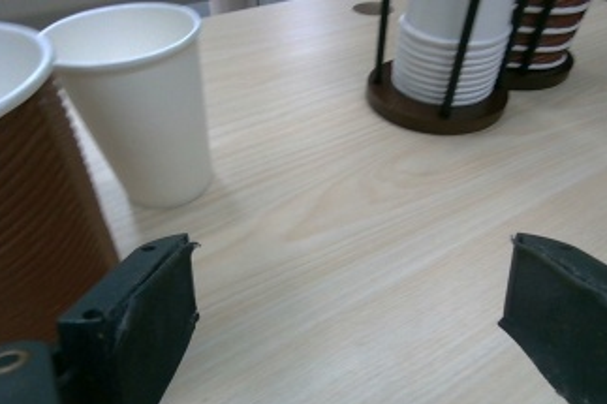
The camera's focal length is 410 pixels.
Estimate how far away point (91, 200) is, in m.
0.149
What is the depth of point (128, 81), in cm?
17.3
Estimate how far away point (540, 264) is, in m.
0.084
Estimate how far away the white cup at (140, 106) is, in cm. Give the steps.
True size ≈ 5.7 cm
Edges: (80, 111), (204, 101)
Size in the image = √((204 − 80)² + (111 − 101)²) = 124 px
Depth = focal length × true size ÷ size in the image = 410 × 5.7 ÷ 124 = 18.8 cm
